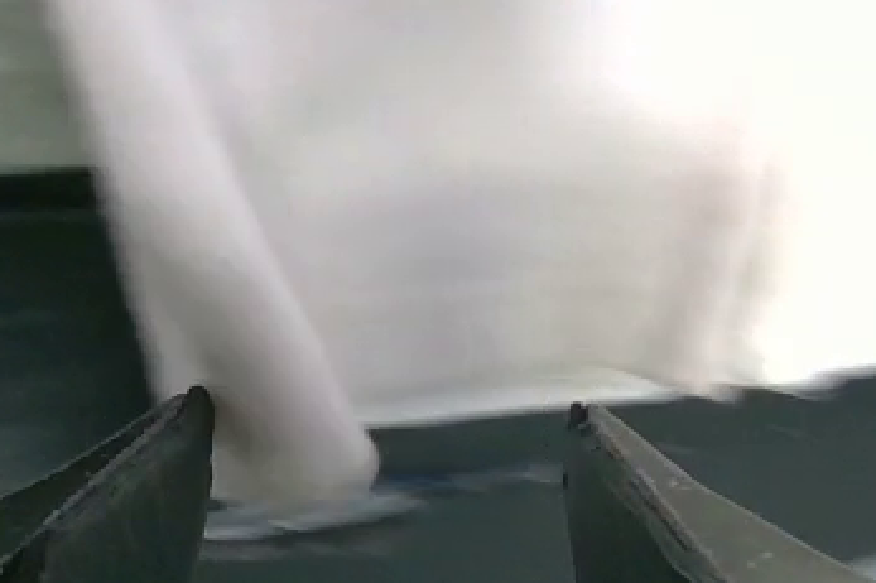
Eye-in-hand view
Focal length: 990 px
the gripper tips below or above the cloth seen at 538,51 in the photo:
below
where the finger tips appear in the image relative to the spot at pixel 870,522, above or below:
above
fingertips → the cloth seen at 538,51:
0.074 m
